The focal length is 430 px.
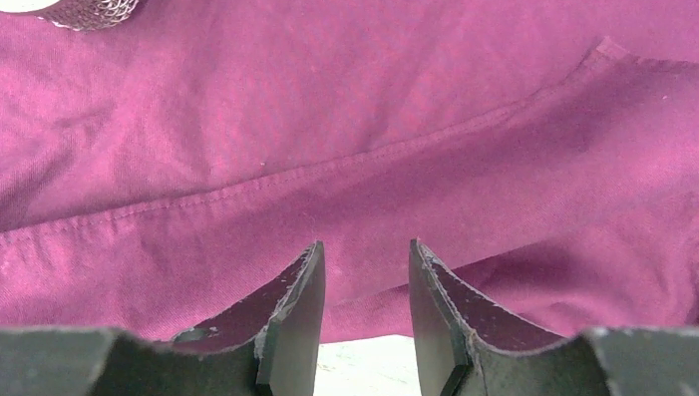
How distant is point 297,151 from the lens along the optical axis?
0.236 m

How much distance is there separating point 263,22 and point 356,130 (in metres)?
0.074

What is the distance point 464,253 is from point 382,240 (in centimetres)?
3.7

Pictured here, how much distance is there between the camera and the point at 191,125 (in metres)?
0.230

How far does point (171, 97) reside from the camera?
0.228 metres

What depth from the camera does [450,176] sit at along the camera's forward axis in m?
0.205

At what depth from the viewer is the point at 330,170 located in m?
0.236

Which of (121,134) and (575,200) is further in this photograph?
(121,134)

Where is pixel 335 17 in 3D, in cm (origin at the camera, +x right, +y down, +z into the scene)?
(-0.7, -9.7, 23.4)

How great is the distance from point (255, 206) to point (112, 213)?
6.7cm

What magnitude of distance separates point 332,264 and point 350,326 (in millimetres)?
66

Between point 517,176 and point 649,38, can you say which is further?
point 649,38

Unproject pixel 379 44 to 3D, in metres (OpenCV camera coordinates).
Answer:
(0.017, -0.085, 0.238)

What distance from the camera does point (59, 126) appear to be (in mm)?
223

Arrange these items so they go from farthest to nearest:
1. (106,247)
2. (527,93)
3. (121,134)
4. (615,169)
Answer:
(527,93), (121,134), (106,247), (615,169)

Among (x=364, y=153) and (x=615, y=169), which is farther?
(x=364, y=153)

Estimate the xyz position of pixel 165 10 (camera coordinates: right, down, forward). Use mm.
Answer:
(-94, -95, 225)

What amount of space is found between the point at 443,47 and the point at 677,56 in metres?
0.155

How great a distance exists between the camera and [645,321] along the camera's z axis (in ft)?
0.887

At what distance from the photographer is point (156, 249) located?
20.4cm

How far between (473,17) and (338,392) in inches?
9.11

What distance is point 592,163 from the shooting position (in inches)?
7.11

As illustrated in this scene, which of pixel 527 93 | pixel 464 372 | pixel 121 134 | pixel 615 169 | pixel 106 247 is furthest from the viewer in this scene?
pixel 527 93
